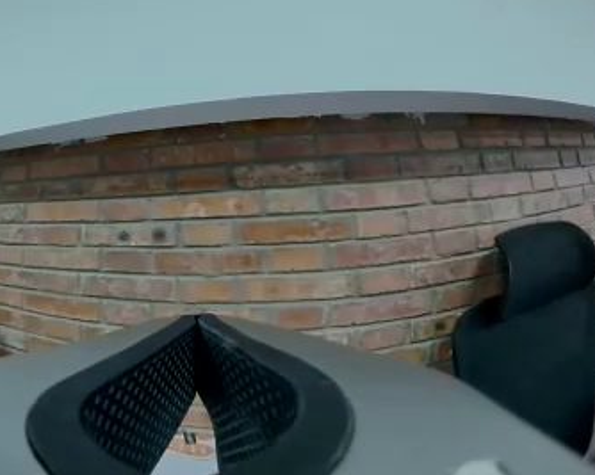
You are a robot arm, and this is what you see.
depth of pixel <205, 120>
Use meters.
0.465 m, roughly.
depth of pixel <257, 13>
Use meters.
0.413 m, roughly.
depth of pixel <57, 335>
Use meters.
0.471 m, roughly.
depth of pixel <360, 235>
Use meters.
0.588 m, roughly.
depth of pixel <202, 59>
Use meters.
0.394 m, roughly.
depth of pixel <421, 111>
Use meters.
0.558 m, roughly.
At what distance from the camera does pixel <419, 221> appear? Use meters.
Estimated at 0.612 m.
